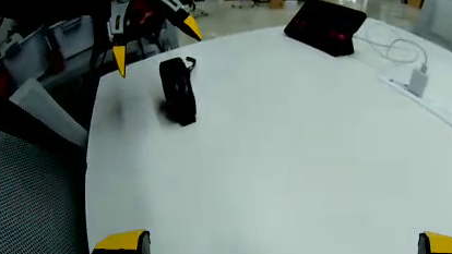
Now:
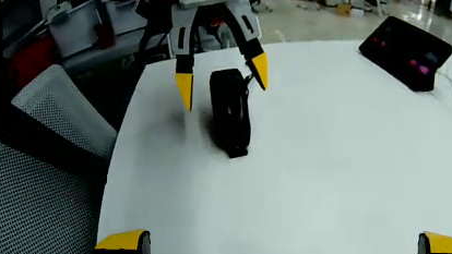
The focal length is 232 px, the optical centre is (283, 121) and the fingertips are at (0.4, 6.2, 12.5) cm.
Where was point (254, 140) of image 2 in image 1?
[200, 110]
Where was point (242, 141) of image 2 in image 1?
[190, 111]
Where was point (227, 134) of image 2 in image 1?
[177, 108]
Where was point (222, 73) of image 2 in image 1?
[168, 62]
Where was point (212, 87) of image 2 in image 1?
[161, 75]
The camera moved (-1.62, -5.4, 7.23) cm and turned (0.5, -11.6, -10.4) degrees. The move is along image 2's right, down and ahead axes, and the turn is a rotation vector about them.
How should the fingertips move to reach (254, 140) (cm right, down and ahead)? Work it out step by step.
In image 1: (200, 110)
Lens distortion: small
Corrected for the turn = (200, 110) rotated by (-0.5, 11.6, 10.4) degrees = (253, 103)
Shift in y = 103 − 140 = -37 px
Pixels from centre = 103 − 121 = -18 px
Depth = (focal length × move down − pixels from centre × move ahead) / shift = (232 × (-5.4) − (-18) × 7.23) / (-37) = (-1252.8 − (-130.14)) / (-37) = -1122.66 / (-37) = 30.3 cm
Right of the camera = (x − centre x) × depth / focal length = (254 − 283) × 30.3 / 232 = -3.8 cm
Down from the camera = (y − centre y) × depth / focal length = (140 − 121) × 30.3 / 232 = 2.5 cm
From the fingertips = (right, down, depth) − fingertips = (-3.8, 2.5, 30.3) − (0.4, 6.2, 12.5) = (-4.2, -3.7, 17.8) cm
Between the fingers? no
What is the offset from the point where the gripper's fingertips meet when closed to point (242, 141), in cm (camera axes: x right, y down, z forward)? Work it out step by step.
In image 1: (190, 111)
Lens distortion: small
Corrected for the turn = (190, 111) rotated by (-0.5, 11.6, 10.4) degrees = (244, 102)
Shift in y = 102 − 141 = -39 px
Pixels from centre = 102 − 121 = -19 px
Depth = (focal length × move down − pixels from centre × move ahead) / shift = (232 × (-5.4) − (-19) × 7.23) / (-39) = (-1252.8 − (-137.37)) / (-39) = -1115.43 / (-39) = 28.6 cm
Right of the camera = (x − centre x) × depth / focal length = (242 − 283) × 28.6 / 232 = -5.1 cm
Down from the camera = (y − centre y) × depth / focal length = (141 − 121) × 28.6 / 232 = 2.5 cm
From the fingertips = (right, down, depth) − fingertips = (-5.1, 2.5, 28.6) − (0.4, 6.2, 12.5) = (-5.5, -3.7, 16.1) cm
Between the fingers? no
